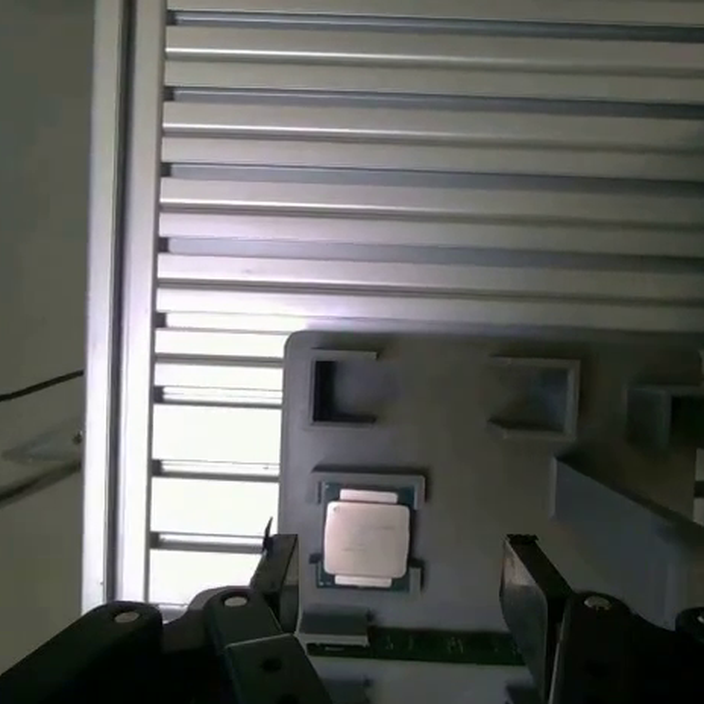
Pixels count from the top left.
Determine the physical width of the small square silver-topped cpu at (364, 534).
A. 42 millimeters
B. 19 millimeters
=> A
